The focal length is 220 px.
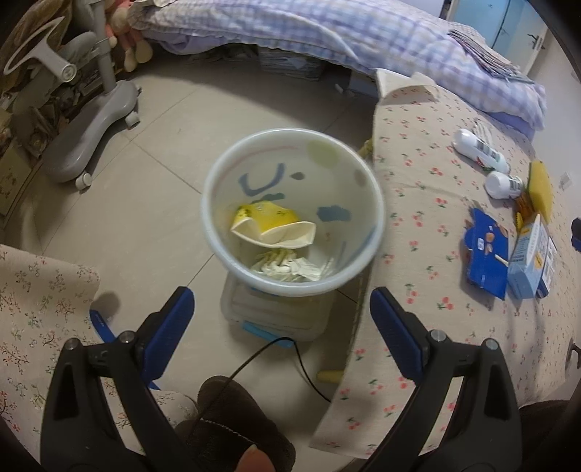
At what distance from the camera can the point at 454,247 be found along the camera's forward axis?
0.180m

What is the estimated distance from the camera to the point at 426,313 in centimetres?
15.9

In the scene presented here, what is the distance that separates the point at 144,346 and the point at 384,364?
17.5 centimetres

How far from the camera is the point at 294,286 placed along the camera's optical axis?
18.1cm

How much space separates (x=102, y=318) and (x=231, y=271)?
1.766 ft

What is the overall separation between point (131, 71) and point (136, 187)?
99.6 centimetres

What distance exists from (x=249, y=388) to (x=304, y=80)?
1068 millimetres

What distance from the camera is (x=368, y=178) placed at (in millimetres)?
227

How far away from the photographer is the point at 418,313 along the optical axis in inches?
6.34

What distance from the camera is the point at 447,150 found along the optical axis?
0.764ft

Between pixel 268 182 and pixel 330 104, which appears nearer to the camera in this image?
pixel 268 182

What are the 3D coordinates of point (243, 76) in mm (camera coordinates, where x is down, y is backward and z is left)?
(-668, -805, 167)

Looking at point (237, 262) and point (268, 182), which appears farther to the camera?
point (268, 182)

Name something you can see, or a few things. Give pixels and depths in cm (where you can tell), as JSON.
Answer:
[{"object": "crushed yellow paper cup", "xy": [270, 226], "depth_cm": 33.4}, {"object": "translucent white trash bin", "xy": [337, 181], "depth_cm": 27.9}, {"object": "black cable", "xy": [297, 353]}, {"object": "dark slipper", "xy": [236, 417]}, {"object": "clear plastic box", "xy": [275, 320]}, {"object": "checked quilt", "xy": [326, 32]}]

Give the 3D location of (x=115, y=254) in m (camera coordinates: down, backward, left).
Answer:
(0.071, -0.494, 0.464)

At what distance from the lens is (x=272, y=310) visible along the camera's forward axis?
1.132 ft

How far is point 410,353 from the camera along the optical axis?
0.063 m

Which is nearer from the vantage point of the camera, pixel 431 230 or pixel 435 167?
pixel 431 230
